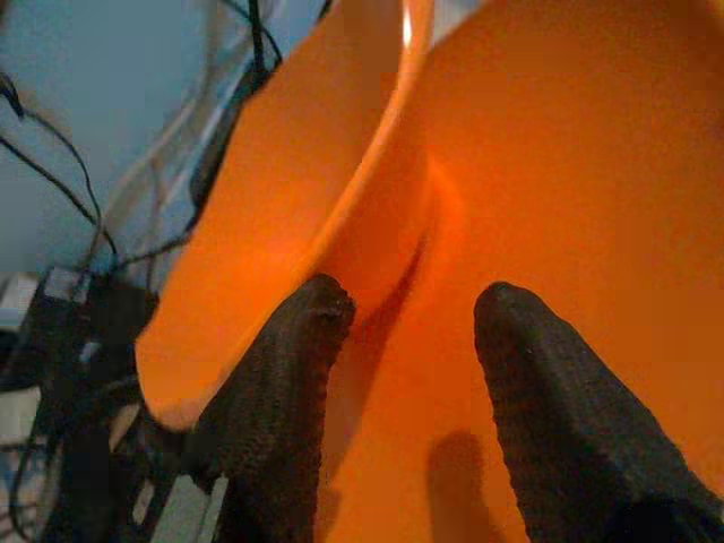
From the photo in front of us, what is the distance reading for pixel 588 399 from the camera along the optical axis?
64 millimetres

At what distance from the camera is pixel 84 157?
41.2 centimetres

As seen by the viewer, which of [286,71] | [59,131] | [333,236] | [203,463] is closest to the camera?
[203,463]

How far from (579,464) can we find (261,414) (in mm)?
43

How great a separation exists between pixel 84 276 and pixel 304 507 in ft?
1.492

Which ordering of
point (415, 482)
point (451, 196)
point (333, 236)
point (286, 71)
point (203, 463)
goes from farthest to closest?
point (286, 71) > point (451, 196) > point (415, 482) > point (333, 236) > point (203, 463)

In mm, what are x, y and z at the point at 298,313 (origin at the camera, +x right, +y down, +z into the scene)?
(-13, 6, 84)

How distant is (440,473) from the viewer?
138mm

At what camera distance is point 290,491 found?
0.064 meters

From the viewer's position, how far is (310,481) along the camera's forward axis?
71 mm

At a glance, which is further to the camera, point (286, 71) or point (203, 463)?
point (286, 71)

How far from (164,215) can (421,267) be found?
1.203ft

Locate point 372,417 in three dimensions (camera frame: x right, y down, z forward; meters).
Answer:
(0.002, 0.050, 0.165)

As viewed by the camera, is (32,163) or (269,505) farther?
(32,163)

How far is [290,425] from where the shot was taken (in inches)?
2.51

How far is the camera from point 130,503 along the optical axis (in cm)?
29.3

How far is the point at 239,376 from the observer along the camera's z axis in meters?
0.071

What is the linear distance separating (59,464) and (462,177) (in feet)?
1.001

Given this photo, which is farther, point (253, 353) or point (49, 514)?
point (49, 514)

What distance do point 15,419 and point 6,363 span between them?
4.9 cm

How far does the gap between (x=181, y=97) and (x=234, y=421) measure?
1.319ft

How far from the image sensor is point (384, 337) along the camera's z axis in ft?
0.575

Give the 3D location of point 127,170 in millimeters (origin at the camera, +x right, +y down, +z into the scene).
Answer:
(-229, -104, 432)
